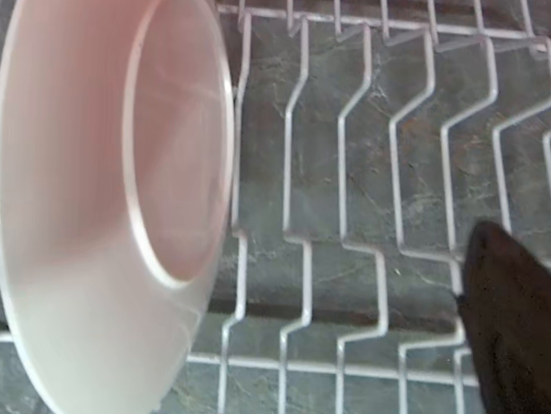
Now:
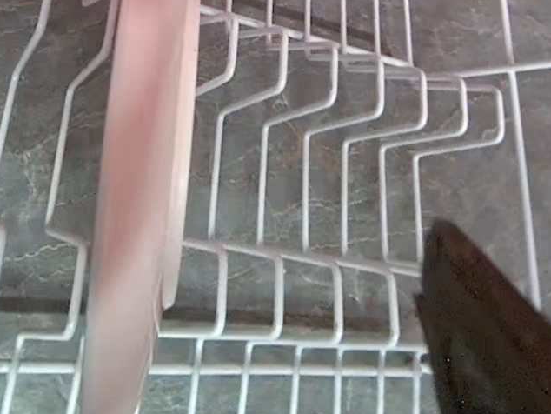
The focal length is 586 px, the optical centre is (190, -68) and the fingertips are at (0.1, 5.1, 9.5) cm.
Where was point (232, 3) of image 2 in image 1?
[296, 1]
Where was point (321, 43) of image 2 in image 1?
[408, 27]
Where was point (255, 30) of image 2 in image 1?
[328, 25]
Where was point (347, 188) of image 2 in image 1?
[456, 180]
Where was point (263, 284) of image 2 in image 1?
[371, 285]
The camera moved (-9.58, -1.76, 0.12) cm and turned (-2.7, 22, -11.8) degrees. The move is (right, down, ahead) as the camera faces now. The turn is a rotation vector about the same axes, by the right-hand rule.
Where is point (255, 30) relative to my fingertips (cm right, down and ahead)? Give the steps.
Match in image 1: (328, 25)
Lens distortion: small
With the camera's turn undone = (328, 25) rotated by (2.7, -22, 11.8) degrees = (82, -1)
Parallax in x = 82 − 255 = -173 px
Pixels from centre = 82 − 190 = -108 px
Depth = (focal length × move right − pixels from centre × move ahead) ÷ parallax = (586 × (-9.58) − (-108) × 0.12) ÷ (-173) = (-5613.88 − (-12.96)) ÷ (-173) = -5600.92 ÷ (-173) = 32.4 cm
Right of the camera ≈ 3.6 cm
Down from the camera ≈ 5.1 cm
From the fingertips = (right, down, depth) − fingertips = (3.6, 5.1, 32.4) − (0.1, 5.1, 9.5) = (3.5, 0.0, 22.9) cm
Between the fingers? no
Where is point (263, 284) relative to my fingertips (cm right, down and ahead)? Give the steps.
Match in image 1: (371, 285)
Lens distortion: small
With the camera's turn undone = (371, 285) rotated by (2.7, -22, 11.8) degrees = (71, 247)
Parallax in x = 71 − 263 = -192 px
Pixels from centre = 71 − 190 = -119 px
Depth = (focal length × move right − pixels from centre × move ahead) ÷ parallax = (586 × (-9.58) − (-119) × 0.12) ÷ (-192) = (-5613.88 − (-14.28)) ÷ (-192) = -5599.6 ÷ (-192) = 29.2 cm
Right of the camera ≈ 3.7 cm
Down from the camera ≈ 16.4 cm
From the fingertips = (right, down, depth) − fingertips = (3.7, 16.4, 29.2) − (0.1, 5.1, 9.5) = (3.6, 11.3, 19.7) cm
Between the fingers? no
